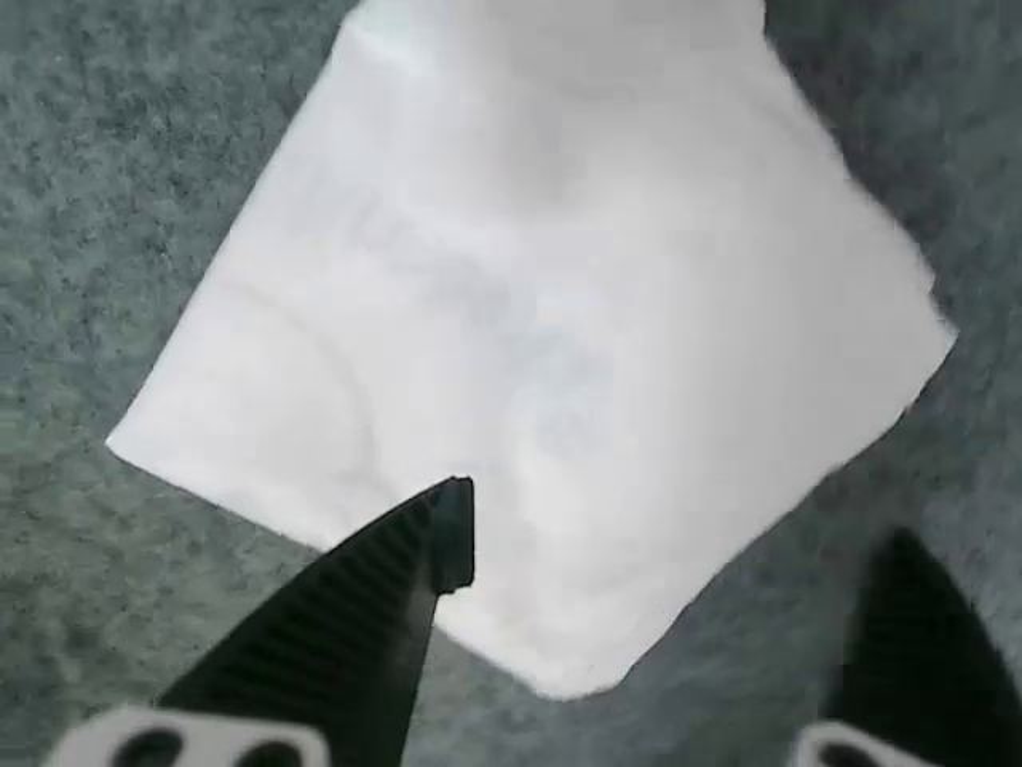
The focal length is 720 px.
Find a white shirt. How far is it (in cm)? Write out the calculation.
Pixel: (543, 353)
Edge pixels: (283, 140), (849, 461)
Size in pixels = √((849 − 283)² + (461 − 140)²) = 651 px
Real size ≈ 17.4 cm
Distance from the camera = focal length × real size / size in pixels = 720 × 17.4 / 651 = 19.2 cm
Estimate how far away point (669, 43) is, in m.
0.166
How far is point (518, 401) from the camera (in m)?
0.202
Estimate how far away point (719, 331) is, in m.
0.187
